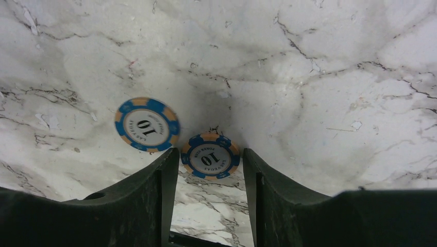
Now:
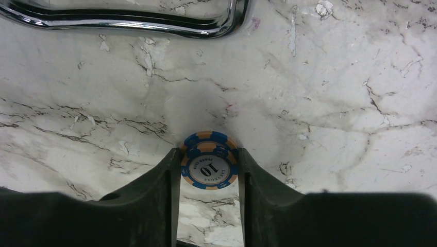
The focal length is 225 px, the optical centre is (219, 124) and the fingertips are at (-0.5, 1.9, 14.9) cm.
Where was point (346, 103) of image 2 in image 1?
[260, 47]
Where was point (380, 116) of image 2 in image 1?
[306, 61]
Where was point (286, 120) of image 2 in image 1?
[198, 75]
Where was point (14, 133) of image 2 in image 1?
out of view
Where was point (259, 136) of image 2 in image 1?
[175, 97]
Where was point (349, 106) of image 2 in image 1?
[265, 51]
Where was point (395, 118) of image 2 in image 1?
[325, 62]
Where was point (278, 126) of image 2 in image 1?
[192, 83]
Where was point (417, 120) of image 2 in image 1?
[352, 63]
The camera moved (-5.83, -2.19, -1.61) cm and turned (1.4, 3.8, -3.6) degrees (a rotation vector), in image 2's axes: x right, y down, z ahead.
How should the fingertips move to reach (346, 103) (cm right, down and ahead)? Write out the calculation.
In image 1: (260, 47)
Lens distortion: small
Corrected for the turn = (260, 47) rotated by (-1.4, -3.8, 3.6) degrees = (249, 56)
Disparity in x = 249 - 346 = -97 px
Pixels from centre = 249 - 219 = 30 px
Depth = (focal length * move right - pixels from centre * move ahead) / disparity = (225 * (-5.83) - 30 * (-1.61)) / (-97) = (-1311.75 - (-48.3)) / (-97) = -1263.45 / (-97) = 13.0 cm
Right of the camera = (x - centre x) * depth / focal length = (346 - 219) * 13.0 / 225 = 7.3 cm
Down from the camera = (y - centre y) * depth / focal length = (103 - 124) * 13.0 / 225 = -1.2 cm
From the fingertips = (right, down, depth) - fingertips = (7.3, -1.2, 13.0) - (-0.5, 1.9, 14.9) = (7.8, -3.1, -1.9) cm
If I closed now, would that point be between the fingertips? no
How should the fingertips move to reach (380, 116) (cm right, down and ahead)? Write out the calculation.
In image 1: (306, 61)
Lens distortion: small
Corrected for the turn = (306, 61) rotated by (-1.4, -3.8, 3.6) degrees = (292, 73)
Disparity in x = 292 - 380 = -88 px
Pixels from centre = 292 - 219 = 73 px
Depth = (focal length * move right - pixels from centre * move ahead) / disparity = (225 * (-5.83) - 73 * (-1.61)) / (-88) = (-1311.75 - (-117.53)) / (-88) = -1194.22 / (-88) = 13.6 cm
Right of the camera = (x - centre x) * depth / focal length = (380 - 219) * 13.6 / 225 = 9.7 cm
Down from the camera = (y - centre y) * depth / focal length = (116 - 124) * 13.6 / 225 = -0.5 cm
From the fingertips = (right, down, depth) - fingertips = (9.7, -0.5, 13.6) - (-0.5, 1.9, 14.9) = (10.2, -2.4, -1.3) cm
If I closed now, would that point be between the fingertips? no
